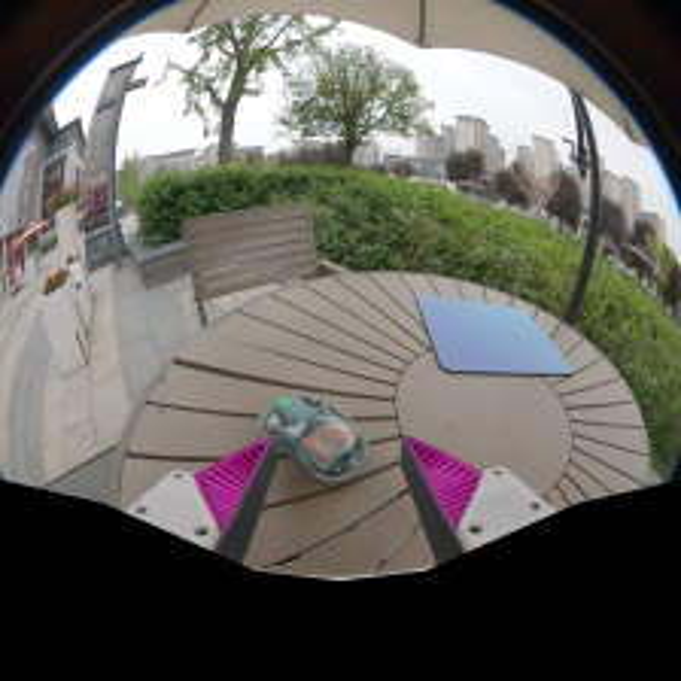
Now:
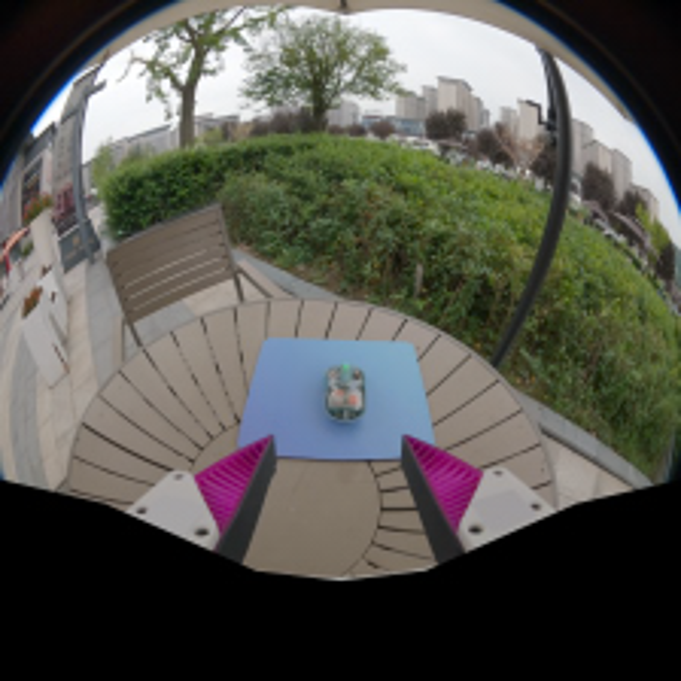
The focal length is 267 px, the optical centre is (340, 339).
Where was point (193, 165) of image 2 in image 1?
[235, 183]
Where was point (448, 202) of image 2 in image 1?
[487, 233]
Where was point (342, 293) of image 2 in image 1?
hidden
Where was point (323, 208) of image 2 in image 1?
[369, 235]
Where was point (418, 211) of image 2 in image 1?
[462, 240]
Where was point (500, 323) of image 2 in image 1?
hidden
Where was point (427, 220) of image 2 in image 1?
[471, 248]
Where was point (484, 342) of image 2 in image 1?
hidden
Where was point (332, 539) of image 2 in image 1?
[546, 433]
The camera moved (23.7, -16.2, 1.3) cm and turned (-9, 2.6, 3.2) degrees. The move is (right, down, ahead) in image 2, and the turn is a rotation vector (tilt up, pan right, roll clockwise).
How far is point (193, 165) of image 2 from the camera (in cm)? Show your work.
Match in image 1: (235, 183)
Lens distortion: too large to triangulate
Estimated depth ~ 227.8 cm
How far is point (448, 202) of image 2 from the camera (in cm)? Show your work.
Match in image 1: (487, 233)
Lens distortion: too large to triangulate
Estimated depth ~ 153.7 cm
